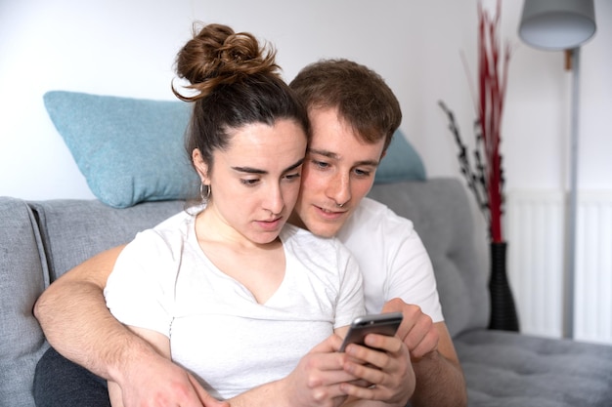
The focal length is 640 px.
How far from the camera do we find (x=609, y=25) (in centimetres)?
309

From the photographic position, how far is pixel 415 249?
157 cm

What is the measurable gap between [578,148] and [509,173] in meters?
0.44

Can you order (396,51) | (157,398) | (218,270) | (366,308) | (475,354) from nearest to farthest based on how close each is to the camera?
(157,398) → (218,270) → (366,308) → (475,354) → (396,51)

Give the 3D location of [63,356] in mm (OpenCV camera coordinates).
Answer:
(-442, 279, 1165)

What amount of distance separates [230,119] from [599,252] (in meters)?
2.47

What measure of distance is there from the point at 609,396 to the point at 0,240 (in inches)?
63.0

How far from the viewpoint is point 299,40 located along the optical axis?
2.34 metres

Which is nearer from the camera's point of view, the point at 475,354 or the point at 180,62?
the point at 180,62

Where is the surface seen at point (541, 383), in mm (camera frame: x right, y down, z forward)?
(679, 519, 1848)

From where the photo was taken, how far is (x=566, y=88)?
3.25 metres

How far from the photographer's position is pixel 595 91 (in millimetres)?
3150

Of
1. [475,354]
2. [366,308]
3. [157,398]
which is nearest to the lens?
[157,398]

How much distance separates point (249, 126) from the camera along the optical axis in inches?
44.5

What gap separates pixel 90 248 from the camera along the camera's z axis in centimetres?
134

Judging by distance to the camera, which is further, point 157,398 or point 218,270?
point 218,270

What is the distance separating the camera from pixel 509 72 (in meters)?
3.39

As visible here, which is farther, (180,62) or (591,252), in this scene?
(591,252)

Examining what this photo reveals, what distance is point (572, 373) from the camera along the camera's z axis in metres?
1.94

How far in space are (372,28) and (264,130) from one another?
1.75m

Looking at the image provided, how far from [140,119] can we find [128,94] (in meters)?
0.22

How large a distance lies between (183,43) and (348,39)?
92cm

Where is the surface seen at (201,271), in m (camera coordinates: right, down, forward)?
(-0.19, 0.12, 1.16)
